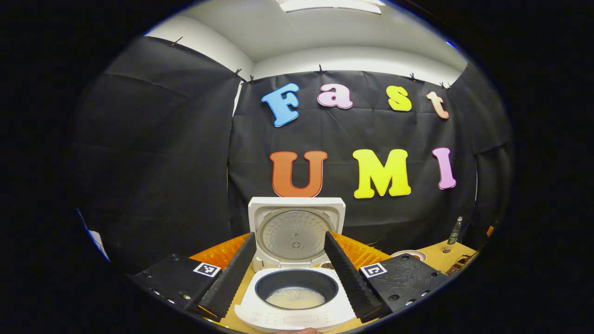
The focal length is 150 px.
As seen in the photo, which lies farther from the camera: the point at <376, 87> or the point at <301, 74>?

The point at <301, 74> sits farther back.

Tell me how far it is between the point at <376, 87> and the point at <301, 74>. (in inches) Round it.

Roughly 6 inches.

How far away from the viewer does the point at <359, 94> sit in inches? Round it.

That's 8 inches.

